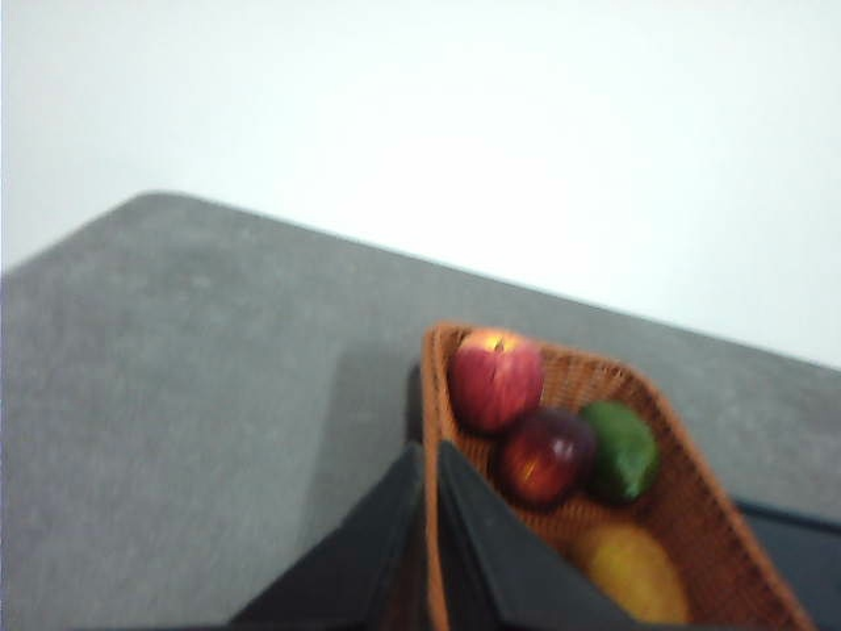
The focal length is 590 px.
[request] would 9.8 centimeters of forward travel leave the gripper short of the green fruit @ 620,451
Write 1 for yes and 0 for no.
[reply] 1
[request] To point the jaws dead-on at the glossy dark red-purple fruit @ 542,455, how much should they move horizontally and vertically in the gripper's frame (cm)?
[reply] The alignment correction needed for the glossy dark red-purple fruit @ 542,455 in the end effector's frame is 7 centimeters right and 14 centimeters down.
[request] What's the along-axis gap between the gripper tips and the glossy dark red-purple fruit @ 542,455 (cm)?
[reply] 21 centimeters.
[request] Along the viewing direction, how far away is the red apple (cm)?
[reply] It's roughly 41 centimeters from the lens.
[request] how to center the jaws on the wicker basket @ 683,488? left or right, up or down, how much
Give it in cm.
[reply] Move 16 centimeters right and 17 centimeters down.
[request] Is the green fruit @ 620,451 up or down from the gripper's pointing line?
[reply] In gripper coordinates, pointing straight at the green fruit @ 620,451 requires the gripper to move down.
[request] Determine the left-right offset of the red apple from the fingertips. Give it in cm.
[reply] Should be 5 centimeters right.
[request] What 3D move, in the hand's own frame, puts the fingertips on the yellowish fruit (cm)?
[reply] Approximately 10 centimeters right, 15 centimeters down and 13 centimeters forward.
